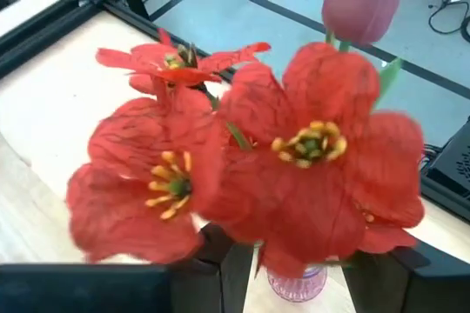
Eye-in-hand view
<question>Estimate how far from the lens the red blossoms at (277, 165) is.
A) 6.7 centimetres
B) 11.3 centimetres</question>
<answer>A</answer>
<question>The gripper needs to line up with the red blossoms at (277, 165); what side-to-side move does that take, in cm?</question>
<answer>Left 0.9 centimetres.</answer>
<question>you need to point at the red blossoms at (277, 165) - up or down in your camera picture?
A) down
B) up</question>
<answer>B</answer>
